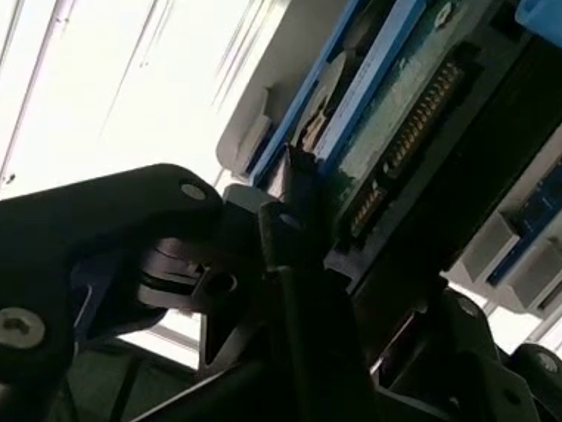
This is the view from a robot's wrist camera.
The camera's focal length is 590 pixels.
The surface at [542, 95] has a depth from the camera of 4.0 inches.
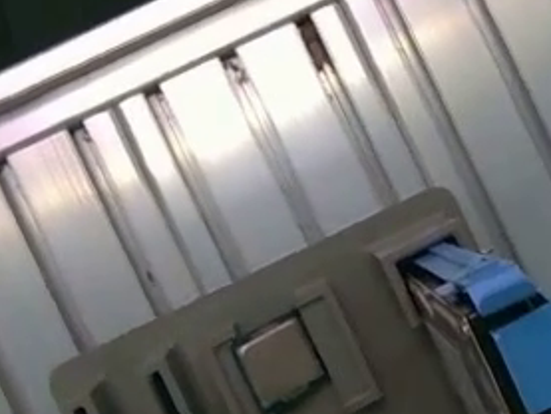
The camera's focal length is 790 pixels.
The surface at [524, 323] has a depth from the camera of 8.6 inches.
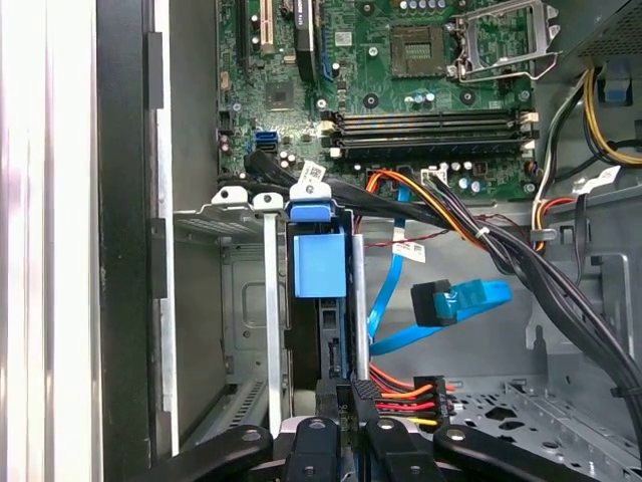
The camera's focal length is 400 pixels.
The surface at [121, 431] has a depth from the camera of 5.9 inches.
